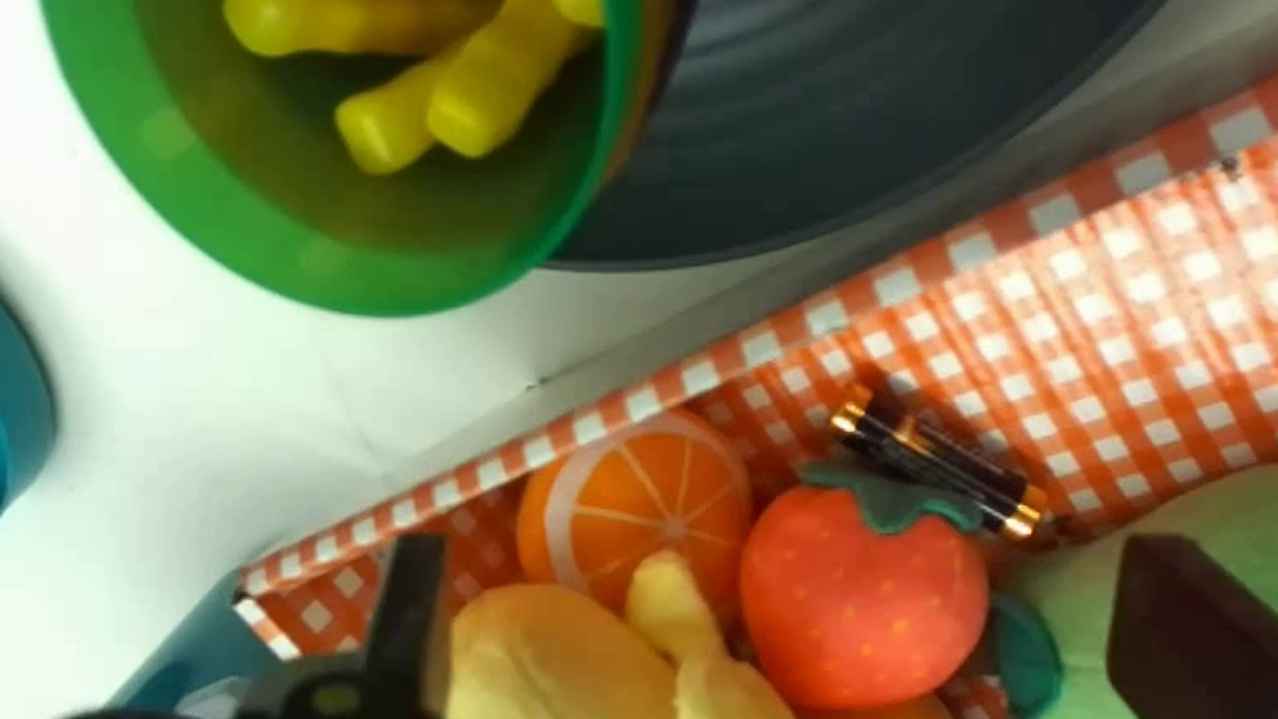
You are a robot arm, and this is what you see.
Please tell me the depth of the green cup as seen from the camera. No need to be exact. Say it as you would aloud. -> Seventeen centimetres
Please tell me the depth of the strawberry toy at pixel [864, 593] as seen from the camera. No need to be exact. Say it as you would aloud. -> Twenty-five centimetres
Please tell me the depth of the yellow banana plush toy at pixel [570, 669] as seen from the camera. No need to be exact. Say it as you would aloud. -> Twenty-four centimetres
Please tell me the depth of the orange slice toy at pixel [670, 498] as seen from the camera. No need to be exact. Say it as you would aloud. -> Twenty-seven centimetres
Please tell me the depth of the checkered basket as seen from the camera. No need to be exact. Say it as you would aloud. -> Twenty-three centimetres
